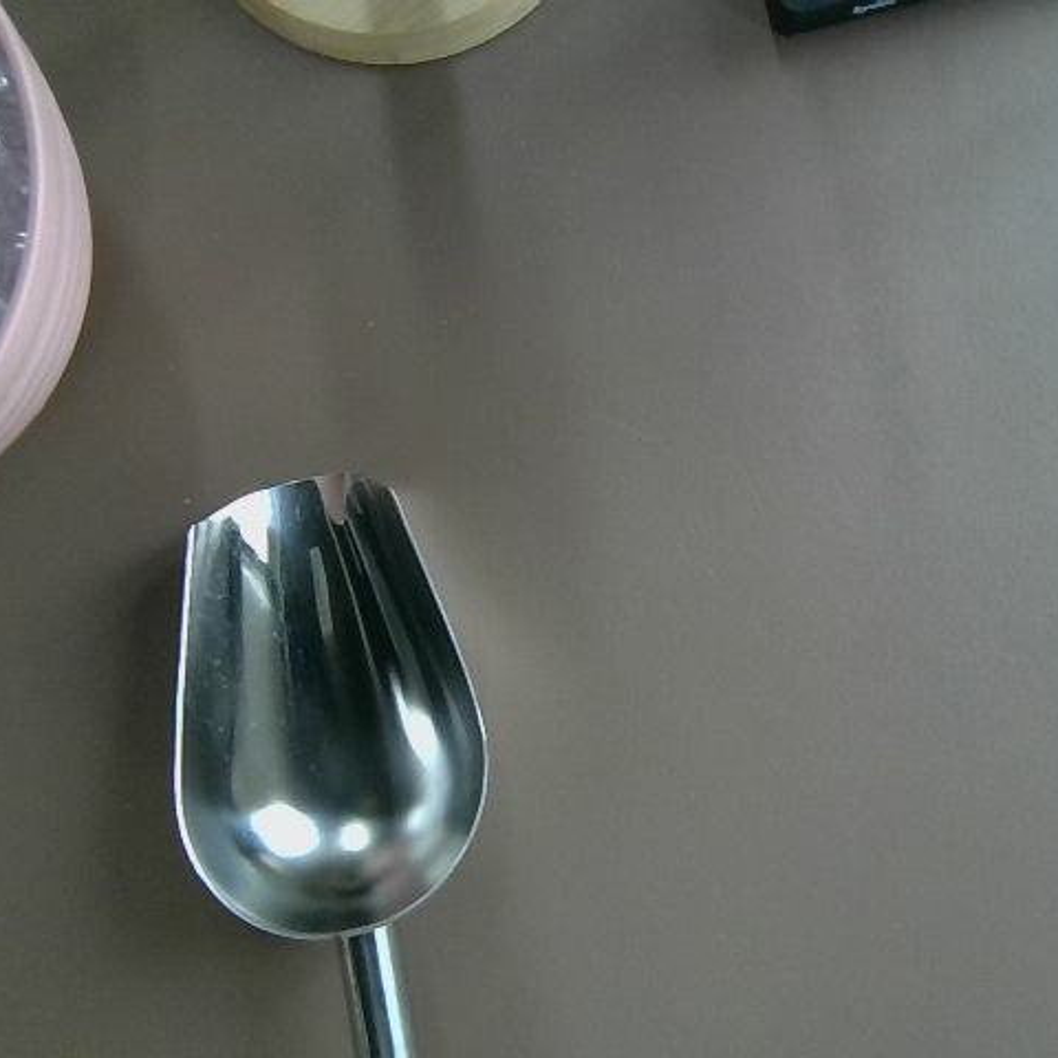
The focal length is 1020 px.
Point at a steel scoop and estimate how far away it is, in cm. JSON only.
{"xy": [325, 726], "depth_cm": 33.6}
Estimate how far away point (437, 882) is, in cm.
31.0
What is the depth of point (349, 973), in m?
0.313
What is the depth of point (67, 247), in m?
0.283
